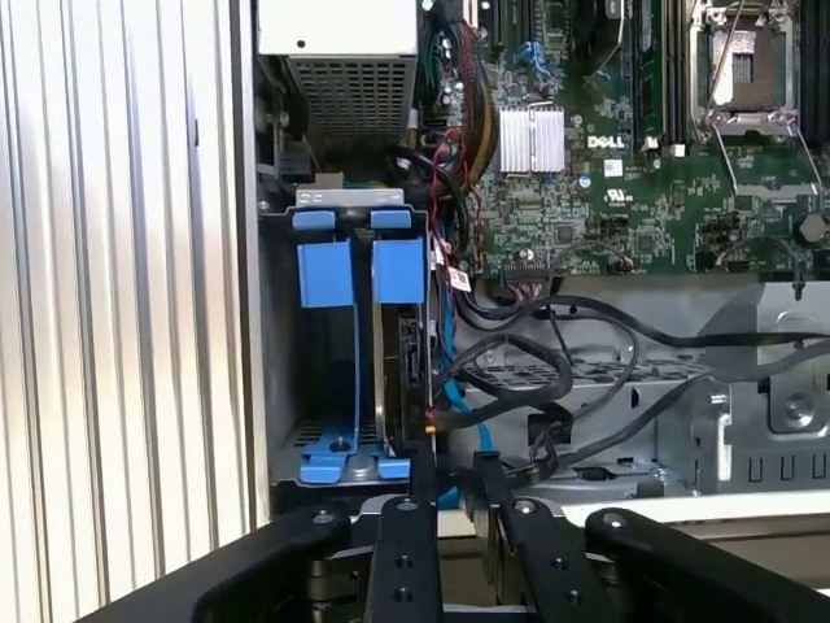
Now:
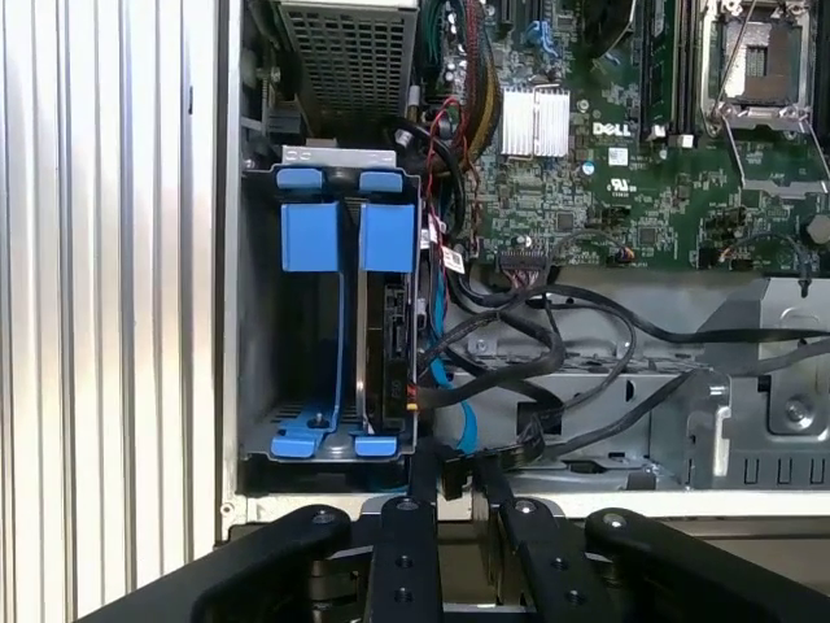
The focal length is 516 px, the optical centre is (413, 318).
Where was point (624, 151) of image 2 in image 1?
[619, 162]
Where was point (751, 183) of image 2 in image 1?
[743, 189]
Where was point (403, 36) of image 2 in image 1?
[405, 75]
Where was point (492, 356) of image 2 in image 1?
[500, 367]
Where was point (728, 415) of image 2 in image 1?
[729, 423]
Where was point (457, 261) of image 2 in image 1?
[463, 280]
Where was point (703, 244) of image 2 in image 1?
[700, 248]
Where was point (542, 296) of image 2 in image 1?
[546, 307]
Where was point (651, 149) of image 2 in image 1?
[645, 159]
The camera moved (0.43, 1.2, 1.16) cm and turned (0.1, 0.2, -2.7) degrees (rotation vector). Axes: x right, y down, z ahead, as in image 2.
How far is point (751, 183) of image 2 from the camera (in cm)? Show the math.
Same point in image 1: (743, 189)
Lens distortion: small
With the camera's turn undone = (743, 189) rotated by (-0.1, -0.2, 2.7) degrees = (746, 206)
Disparity in y = 206 - 183 = 23 px
Pixels from centre = 206 - 318 = -112 px
Depth = (focal length * move down - pixels from centre * move ahead) / disparity = (516 * 1.2 - (-112) * 1.16) / 23 = (619.2 - (-129.92)) / 23 = 749.12 / 23 = 32.6 cm
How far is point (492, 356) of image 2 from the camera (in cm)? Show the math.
Same point in image 1: (500, 367)
Lens distortion: small
With the camera's turn undone = (500, 367) rotated by (-0.1, -0.2, 2.7) degrees = (496, 372)
Disparity in y = 372 - 356 = 16 px
Pixels from centre = 372 - 318 = 54 px
Depth = (focal length * move down - pixels from centre * move ahead) / disparity = (516 * 1.2 - 54 * 1.16) / 16 = (619.2 - 62.64) / 16 = 556.56 / 16 = 34.8 cm
